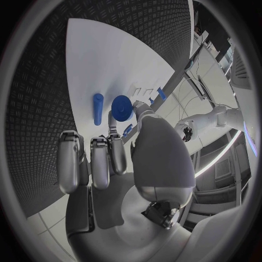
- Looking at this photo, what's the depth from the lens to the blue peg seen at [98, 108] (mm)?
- 95 millimeters.
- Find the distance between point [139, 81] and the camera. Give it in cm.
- 14.9 centimeters.
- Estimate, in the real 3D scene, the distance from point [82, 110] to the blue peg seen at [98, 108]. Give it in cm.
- 2.5 centimeters.
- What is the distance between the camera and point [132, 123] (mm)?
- 412 millimeters.
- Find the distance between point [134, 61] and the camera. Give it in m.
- 0.096 meters.
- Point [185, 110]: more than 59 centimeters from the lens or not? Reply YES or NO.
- YES.
